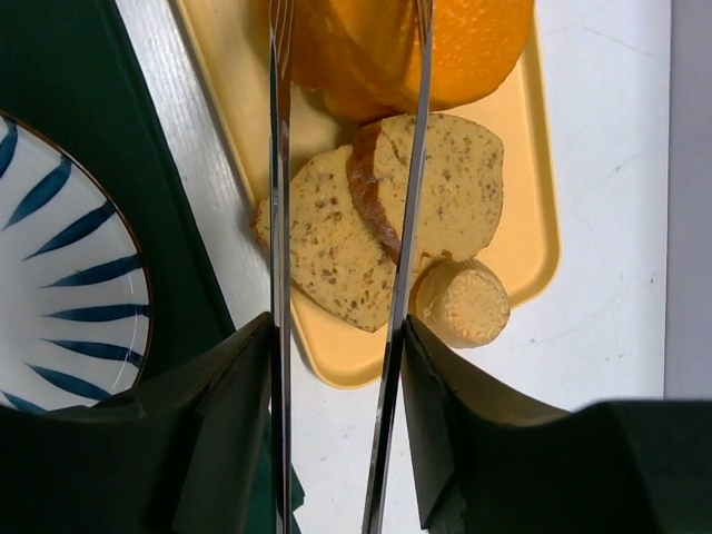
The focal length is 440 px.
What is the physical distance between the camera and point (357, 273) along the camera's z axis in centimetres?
26.0

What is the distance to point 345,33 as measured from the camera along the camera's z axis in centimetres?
17.1

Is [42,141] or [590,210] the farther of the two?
[590,210]

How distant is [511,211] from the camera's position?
332mm

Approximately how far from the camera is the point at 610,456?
0.03 m

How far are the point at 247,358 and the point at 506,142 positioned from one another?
10.79 inches

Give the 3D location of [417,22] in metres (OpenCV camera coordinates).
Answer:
(0.025, -0.102, 0.177)

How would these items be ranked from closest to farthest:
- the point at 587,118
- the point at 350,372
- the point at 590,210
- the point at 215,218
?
1. the point at 215,218
2. the point at 350,372
3. the point at 587,118
4. the point at 590,210

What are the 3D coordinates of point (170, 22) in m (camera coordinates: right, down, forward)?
(-0.094, -0.128, 0.219)

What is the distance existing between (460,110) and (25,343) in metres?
0.29

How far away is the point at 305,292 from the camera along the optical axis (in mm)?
247

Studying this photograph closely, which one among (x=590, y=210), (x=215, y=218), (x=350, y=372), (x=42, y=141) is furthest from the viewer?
(x=590, y=210)

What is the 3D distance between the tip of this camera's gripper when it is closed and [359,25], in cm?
11.6

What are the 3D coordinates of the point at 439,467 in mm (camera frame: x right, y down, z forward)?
(15, 35, 78)

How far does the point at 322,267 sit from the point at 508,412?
186mm

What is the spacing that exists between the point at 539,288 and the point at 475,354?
74mm

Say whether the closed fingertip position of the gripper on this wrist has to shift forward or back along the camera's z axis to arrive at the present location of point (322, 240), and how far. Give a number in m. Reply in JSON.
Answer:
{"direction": "forward", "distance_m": 0.094}

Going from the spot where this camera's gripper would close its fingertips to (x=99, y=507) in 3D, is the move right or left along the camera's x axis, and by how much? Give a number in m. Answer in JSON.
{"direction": "left", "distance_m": 0.025}

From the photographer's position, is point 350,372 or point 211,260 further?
point 350,372

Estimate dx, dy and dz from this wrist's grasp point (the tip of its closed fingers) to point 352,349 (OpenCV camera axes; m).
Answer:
(0.003, 0.037, 0.157)

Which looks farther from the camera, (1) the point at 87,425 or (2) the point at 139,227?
(2) the point at 139,227

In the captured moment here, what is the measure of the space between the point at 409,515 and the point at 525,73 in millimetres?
365

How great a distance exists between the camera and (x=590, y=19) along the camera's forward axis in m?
0.32

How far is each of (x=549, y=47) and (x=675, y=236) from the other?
0.780ft

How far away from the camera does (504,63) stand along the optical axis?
7.88 inches

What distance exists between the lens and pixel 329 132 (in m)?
0.26

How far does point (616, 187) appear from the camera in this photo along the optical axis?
377mm
